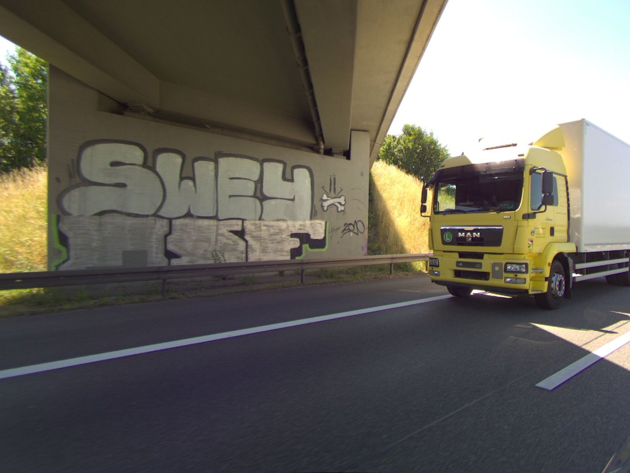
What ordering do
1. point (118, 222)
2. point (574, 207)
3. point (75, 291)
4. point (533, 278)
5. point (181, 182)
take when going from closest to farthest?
point (533, 278), point (574, 207), point (75, 291), point (118, 222), point (181, 182)

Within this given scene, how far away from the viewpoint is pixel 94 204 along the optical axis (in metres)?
11.2

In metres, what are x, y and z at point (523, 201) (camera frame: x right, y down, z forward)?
(4.01, -0.65, 7.29)

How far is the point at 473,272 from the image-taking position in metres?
8.23

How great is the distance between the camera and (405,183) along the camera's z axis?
28145 millimetres

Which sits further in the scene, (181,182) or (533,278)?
(181,182)

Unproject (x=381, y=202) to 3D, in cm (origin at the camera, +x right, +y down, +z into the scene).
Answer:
(417, -203, 2408)

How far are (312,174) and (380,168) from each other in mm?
15934

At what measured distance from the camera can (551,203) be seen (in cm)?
748

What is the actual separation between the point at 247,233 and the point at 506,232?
907cm

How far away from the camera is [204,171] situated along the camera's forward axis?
1306 cm

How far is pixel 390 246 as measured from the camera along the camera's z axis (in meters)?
19.0

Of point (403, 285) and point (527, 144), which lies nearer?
point (527, 144)

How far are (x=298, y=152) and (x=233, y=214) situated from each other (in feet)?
11.8

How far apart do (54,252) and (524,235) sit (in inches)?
448

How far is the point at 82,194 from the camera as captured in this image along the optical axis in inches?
434

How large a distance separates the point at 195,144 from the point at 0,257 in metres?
5.91

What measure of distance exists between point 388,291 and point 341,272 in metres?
5.79

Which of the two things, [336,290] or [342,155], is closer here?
[336,290]

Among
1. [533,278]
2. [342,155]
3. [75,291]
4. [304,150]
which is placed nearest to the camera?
[533,278]

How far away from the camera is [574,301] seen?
8.06m

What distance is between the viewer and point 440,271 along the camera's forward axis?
343 inches

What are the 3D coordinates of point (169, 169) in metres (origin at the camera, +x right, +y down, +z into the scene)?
(-4.52, -1.99, 12.39)
